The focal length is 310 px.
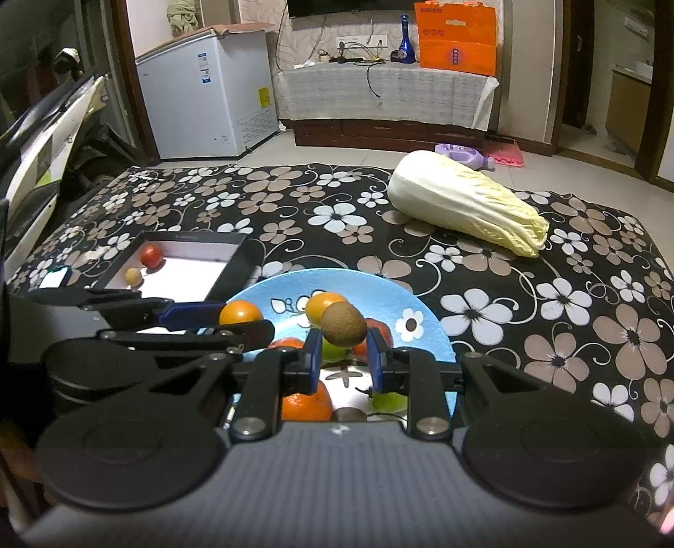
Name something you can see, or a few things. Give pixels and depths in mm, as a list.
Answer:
- white freezer (207, 97): 1626 mm
- brown kiwi (343, 324): 146 mm

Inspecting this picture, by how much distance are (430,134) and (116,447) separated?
5.912 feet

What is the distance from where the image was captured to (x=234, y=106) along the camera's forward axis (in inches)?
66.92

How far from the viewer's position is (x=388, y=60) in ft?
5.580

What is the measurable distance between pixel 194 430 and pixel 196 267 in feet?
1.131

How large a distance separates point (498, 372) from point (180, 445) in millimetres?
81

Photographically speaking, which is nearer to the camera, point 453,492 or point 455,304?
point 453,492

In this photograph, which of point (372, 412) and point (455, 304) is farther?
point (455, 304)

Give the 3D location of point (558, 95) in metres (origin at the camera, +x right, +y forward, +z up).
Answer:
(1.377, 1.433, 1.044)

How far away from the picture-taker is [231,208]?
469 mm

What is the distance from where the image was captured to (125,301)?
0.159 m

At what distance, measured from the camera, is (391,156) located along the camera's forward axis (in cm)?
169.4

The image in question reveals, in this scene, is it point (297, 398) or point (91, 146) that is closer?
point (297, 398)

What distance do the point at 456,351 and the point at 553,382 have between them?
96 millimetres

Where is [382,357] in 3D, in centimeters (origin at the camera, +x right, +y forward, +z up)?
(1.4, 10.3, -3.4)

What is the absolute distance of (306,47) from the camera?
6.006 feet

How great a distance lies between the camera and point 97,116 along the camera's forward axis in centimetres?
94.7

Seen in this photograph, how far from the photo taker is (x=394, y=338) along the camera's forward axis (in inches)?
10.00
